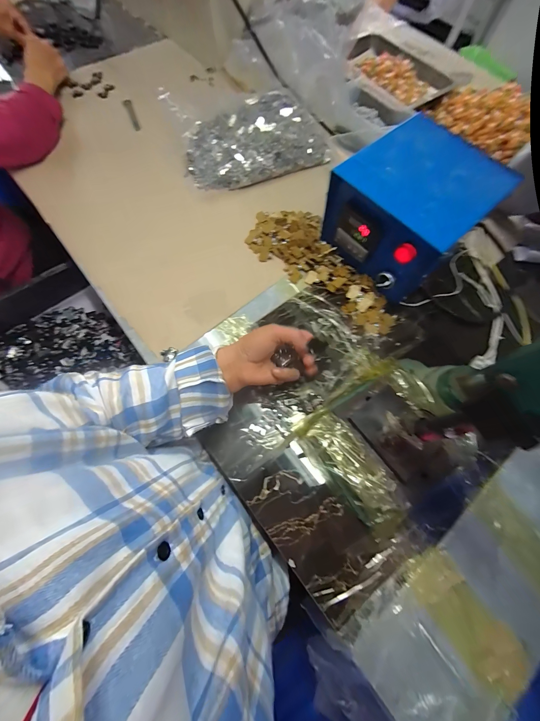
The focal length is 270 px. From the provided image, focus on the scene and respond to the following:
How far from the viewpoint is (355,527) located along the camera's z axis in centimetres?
34.5

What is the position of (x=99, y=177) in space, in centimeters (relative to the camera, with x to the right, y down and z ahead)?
(-37.4, -40.1, 58.8)

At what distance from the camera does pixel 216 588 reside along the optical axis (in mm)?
220

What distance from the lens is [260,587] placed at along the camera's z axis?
35.3 cm

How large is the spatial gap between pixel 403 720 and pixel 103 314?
0.807 m

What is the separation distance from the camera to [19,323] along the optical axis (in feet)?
1.963

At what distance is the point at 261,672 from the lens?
7.87 inches

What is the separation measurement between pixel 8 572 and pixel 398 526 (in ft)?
1.246

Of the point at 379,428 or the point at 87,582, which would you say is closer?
the point at 87,582

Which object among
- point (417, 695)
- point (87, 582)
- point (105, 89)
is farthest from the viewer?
point (105, 89)

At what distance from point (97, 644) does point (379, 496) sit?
292mm

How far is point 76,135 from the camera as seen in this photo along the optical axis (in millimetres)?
584

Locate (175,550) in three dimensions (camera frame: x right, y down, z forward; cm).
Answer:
(-7.0, 14.0, 19.8)

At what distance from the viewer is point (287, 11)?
487mm

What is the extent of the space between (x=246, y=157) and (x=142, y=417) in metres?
0.531

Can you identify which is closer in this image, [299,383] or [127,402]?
[127,402]

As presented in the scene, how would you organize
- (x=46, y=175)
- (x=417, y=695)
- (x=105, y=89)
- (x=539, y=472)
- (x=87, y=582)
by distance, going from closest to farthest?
(x=87, y=582)
(x=417, y=695)
(x=539, y=472)
(x=46, y=175)
(x=105, y=89)

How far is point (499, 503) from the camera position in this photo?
14.34 inches

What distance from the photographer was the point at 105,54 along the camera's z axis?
696mm

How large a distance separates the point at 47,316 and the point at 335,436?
2.255ft

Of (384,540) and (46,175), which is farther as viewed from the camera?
(46,175)

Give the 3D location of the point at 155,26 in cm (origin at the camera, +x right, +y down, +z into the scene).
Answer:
(-30.9, -90.0, 72.1)

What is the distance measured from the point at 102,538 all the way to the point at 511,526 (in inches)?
18.49
